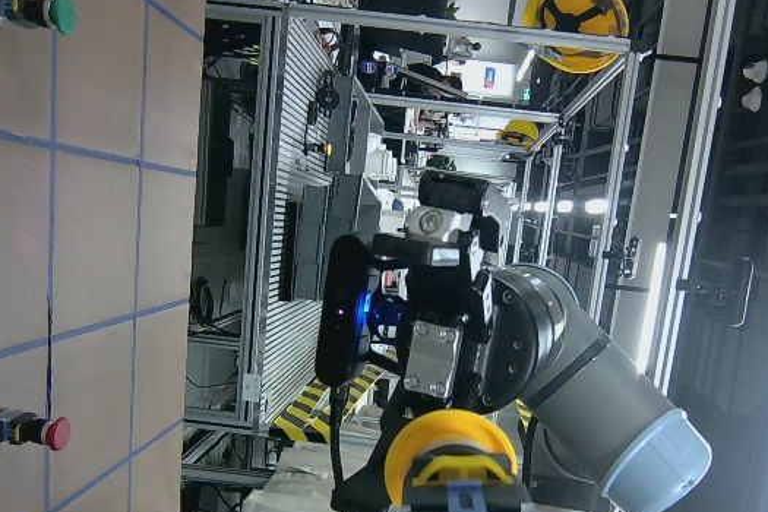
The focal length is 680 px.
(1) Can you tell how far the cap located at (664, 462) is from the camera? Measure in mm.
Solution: I'd say 434mm.
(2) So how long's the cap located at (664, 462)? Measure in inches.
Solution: Approximately 2.9in.
